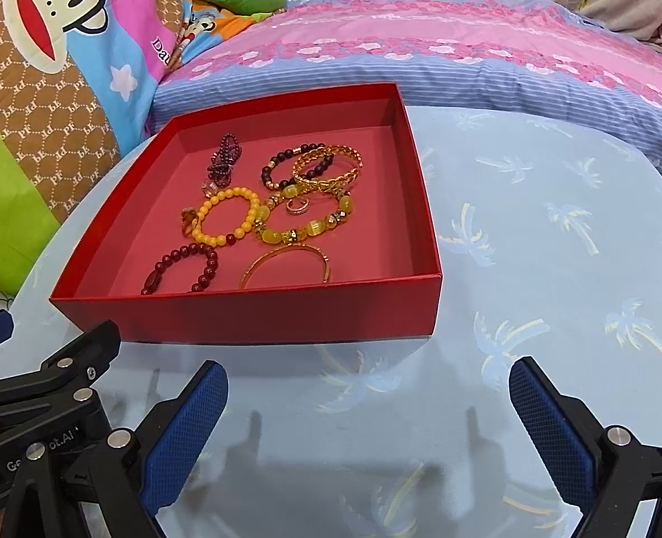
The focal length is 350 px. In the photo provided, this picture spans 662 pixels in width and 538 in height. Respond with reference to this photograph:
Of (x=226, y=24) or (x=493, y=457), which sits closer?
(x=493, y=457)

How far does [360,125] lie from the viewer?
0.326m

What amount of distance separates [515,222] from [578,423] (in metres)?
0.186

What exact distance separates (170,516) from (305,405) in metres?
0.098

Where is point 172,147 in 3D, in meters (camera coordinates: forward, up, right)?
(0.329, 0.126, -0.171)

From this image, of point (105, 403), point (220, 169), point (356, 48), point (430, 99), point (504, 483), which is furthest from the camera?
point (356, 48)

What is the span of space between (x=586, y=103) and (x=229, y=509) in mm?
511

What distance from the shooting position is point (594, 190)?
22.8 cm

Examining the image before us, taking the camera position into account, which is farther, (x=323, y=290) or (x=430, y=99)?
(x=430, y=99)

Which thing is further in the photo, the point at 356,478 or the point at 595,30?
the point at 595,30

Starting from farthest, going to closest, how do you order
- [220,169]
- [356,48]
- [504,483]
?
[356,48]
[220,169]
[504,483]

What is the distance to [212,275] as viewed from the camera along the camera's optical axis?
22.7 cm

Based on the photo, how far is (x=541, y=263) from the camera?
19.2 cm

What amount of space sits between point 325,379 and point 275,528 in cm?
8.0

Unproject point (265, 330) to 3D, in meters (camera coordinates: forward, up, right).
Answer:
(0.176, -0.032, -0.034)

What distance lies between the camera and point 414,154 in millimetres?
202

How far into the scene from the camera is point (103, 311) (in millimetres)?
174

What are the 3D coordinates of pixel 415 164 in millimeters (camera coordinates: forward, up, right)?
(201, 64, 50)

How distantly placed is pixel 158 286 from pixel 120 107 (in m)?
0.337

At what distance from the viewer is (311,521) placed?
12.7cm

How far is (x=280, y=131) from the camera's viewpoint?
33.6 centimetres

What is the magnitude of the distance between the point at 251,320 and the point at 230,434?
0.061 metres

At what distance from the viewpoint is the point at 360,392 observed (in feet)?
0.539
